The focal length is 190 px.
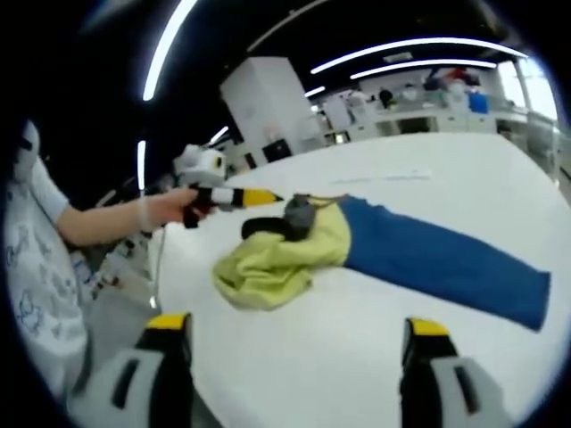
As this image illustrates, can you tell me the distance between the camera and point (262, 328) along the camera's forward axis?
0.726 feet

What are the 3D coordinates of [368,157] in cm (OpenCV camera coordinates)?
(29.4, -28.2, 65.3)

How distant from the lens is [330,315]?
202 mm

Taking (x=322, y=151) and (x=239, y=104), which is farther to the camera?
(x=239, y=104)

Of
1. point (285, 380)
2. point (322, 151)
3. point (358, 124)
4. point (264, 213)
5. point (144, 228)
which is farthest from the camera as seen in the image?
point (358, 124)

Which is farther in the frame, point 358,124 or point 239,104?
point 239,104

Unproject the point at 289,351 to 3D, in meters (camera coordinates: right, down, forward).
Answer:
(-0.005, 0.138, 0.179)

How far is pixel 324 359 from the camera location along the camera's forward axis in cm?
15.7

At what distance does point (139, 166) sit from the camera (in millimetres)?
3733

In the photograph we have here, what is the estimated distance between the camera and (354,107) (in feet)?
6.549

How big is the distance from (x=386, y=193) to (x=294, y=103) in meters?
3.149

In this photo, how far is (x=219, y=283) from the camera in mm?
319

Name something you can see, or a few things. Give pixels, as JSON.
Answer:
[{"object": "white T-shirt", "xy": [31, 267]}]

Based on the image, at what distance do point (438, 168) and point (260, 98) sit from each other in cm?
304.2

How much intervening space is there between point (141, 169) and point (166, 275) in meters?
5.594

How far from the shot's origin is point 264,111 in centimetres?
261.6

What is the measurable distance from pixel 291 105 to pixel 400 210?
10.345 feet

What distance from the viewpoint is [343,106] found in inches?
79.75
